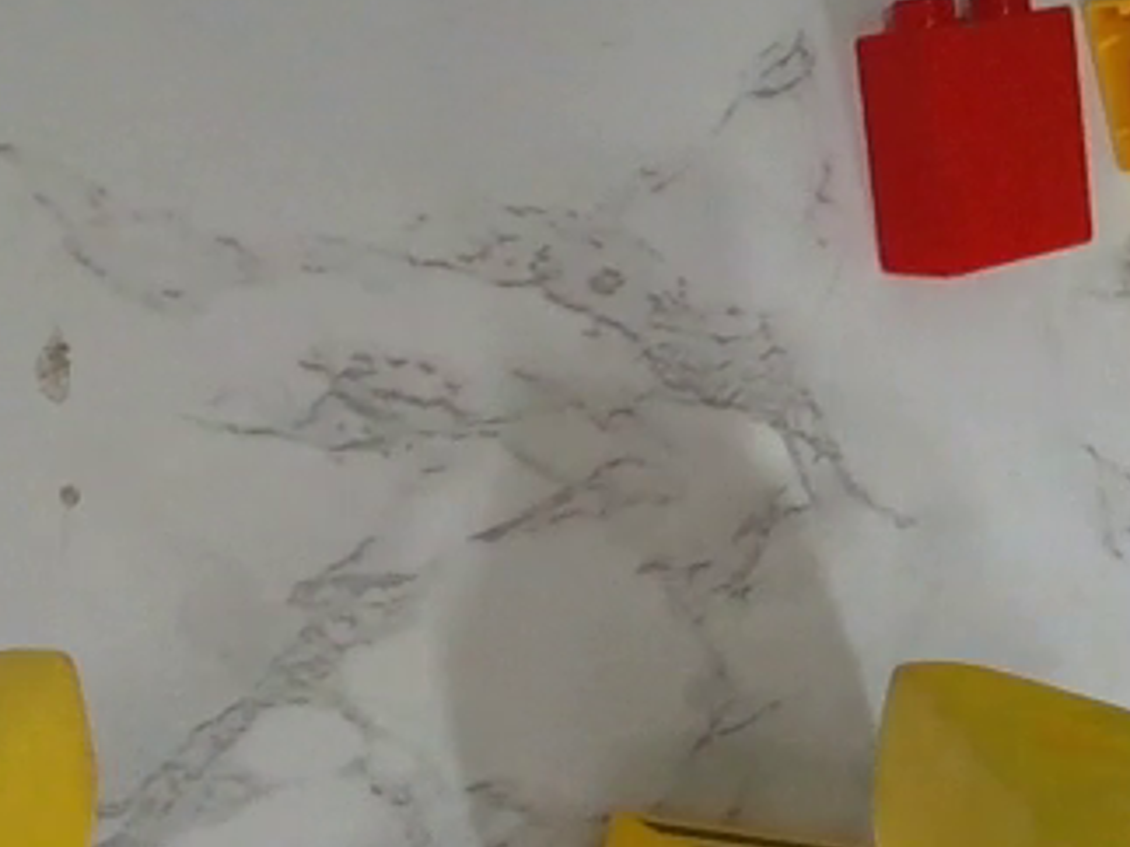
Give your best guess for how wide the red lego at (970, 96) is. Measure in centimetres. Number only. 3.3
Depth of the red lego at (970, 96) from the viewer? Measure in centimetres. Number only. 20.7
